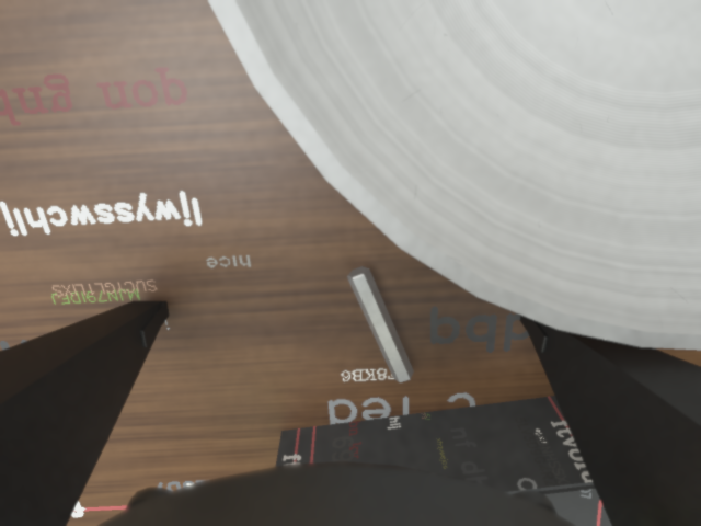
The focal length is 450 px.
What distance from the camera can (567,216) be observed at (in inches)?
3.35

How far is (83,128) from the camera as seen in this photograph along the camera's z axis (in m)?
0.098

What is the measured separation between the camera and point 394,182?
0.070m

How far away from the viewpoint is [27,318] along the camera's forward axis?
0.383 ft

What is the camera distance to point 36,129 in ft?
0.321

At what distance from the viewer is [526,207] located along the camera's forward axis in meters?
0.083

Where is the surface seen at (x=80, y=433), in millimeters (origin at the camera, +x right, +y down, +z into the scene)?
(-47, 29, 78)

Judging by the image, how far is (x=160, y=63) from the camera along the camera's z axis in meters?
0.093

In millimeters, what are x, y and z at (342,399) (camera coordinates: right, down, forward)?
(-2, 39, 129)

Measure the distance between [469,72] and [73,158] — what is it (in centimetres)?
8.6

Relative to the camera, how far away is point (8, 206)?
0.344ft

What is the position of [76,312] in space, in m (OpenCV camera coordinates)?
(-0.071, 0.013, 0.116)

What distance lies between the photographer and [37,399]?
6.7cm
